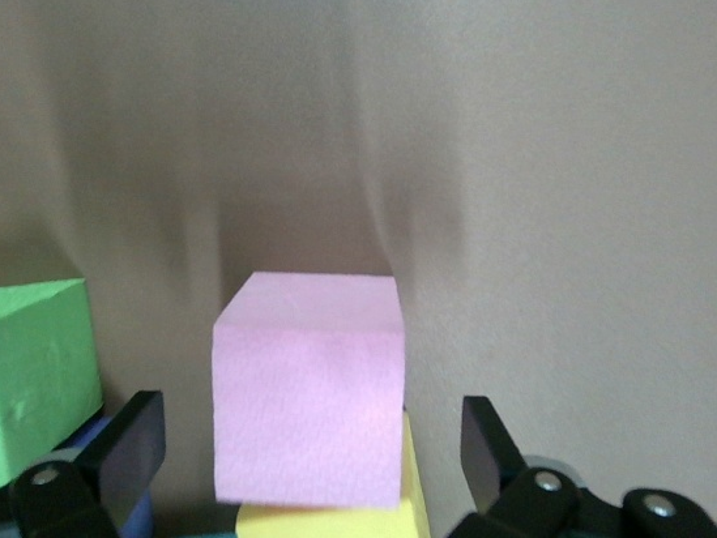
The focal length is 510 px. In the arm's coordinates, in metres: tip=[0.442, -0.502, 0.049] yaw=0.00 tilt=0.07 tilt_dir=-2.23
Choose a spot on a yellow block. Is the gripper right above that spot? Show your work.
Yellow block: at (344, 519)
Going straight down, the gripper lands at: (314, 421)
Gap right in the image ≈ 0.009 m
Gap up in the image ≈ -0.031 m
Image right, in the arm's axes = (cos(yaw), sin(yaw)) = (cos(0.00), sin(0.00)) = (1.000, 0.000)
Image up, in the arm's axes = (-sin(yaw), cos(yaw)) = (0.000, 1.000)
Move = gap right × image right + gap up × image up = 0.009 × (1.000, 0.000) + (-0.031) × (0.000, 1.000) = (0.009, -0.031) m
New position = tip + move = (0.442, -0.502) + (0.009, -0.031) = (0.451, -0.533) m
Length of the move = √(0.009² + (-0.031)²) = 0.032 m
Lined up (within 0.02 m)? 0.032 ≥ 0.02, so no
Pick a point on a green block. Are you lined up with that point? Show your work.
Green block: at (12, 384)
Going straight down, the gripper lands at: (314, 421)
Gap right in the image ≈ -0.105 m
Gap up in the image ≈ 0.010 m
Image right, in the arm's axes = (cos(yaw), sin(yaw)) = (cos(0.00), sin(0.00)) = (1.000, 0.000)
Image up, in the arm's axes = (-sin(yaw), cos(yaw)) = (0.000, 1.000)
Move = gap right × image right + gap up × image up = -0.105 × (1.000, 0.000) + 0.010 × (0.000, 1.000) = (-0.105, 0.010) m
New position = tip + move = (0.442, -0.502) + (-0.105, 0.010) = (0.337, -0.492) m
Length of the move = √((-0.105)² + 0.010²) = 0.105 m
Lined up (within 0.02 m)? 0.105 ≥ 0.02, so no
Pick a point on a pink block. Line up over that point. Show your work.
Pink block: at (308, 345)
Going straight down, the gripper lands at: (314, 421)
Gap right in the image ≈ 0.000 m
Gap up in the image ≈ 0.030 m
Image right, in the arm's axes = (cos(yaw), sin(yaw)) = (cos(0.00), sin(0.00)) = (1.000, 0.000)
Image up, in the arm's axes = (-sin(yaw), cos(yaw)) = (0.000, 1.000)
Move = gap right × image right + gap up × image up = 0.000 × (1.000, 0.000) + 0.030 × (0.000, 1.000) = (0.000, 0.030) m
New position = tip + move = (0.442, -0.502) + (0.000, 0.030) = (0.442, -0.472) m
Length of the move = √(0.000² + 0.030²) = 0.030 m
Already lined up (within 0.02 m)? 0.030 ≥ 0.02, so no
